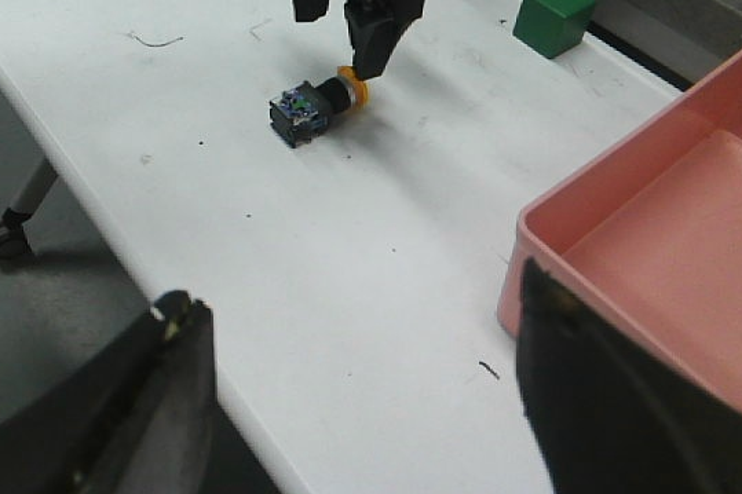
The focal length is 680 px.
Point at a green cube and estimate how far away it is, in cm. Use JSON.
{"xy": [555, 13], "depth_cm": 60.6}
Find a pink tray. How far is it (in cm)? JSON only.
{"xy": [669, 233], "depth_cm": 50.1}
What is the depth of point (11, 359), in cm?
114.5
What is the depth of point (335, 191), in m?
0.51
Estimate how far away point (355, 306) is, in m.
0.45
